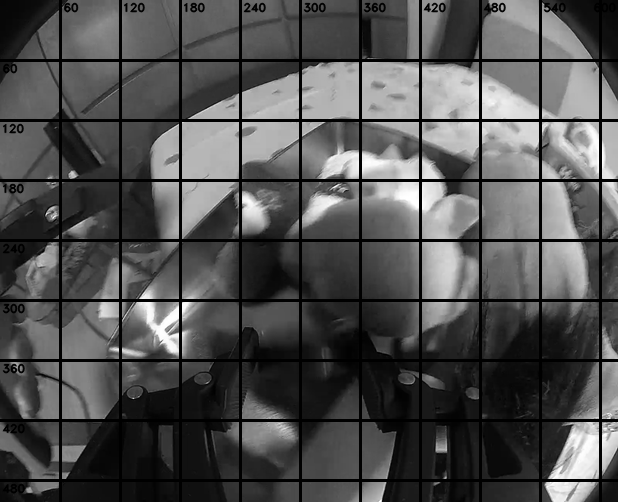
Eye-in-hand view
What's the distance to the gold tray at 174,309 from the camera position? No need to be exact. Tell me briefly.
Depth: 6 in.
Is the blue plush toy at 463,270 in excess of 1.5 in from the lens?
Yes.
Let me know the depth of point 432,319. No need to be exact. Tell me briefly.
About 3 in.
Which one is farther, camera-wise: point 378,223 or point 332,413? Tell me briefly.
My answer is point 332,413.
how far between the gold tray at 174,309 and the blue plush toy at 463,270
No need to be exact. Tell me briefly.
7 in
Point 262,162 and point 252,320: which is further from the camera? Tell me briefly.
point 252,320
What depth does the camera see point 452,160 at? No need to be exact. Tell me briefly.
About 6 in from the camera.
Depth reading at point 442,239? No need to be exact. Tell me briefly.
About 3 in.
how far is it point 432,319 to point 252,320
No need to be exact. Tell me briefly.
Somewhere around 5 in.
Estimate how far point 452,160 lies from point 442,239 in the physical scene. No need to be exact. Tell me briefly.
I'd say 5 in.
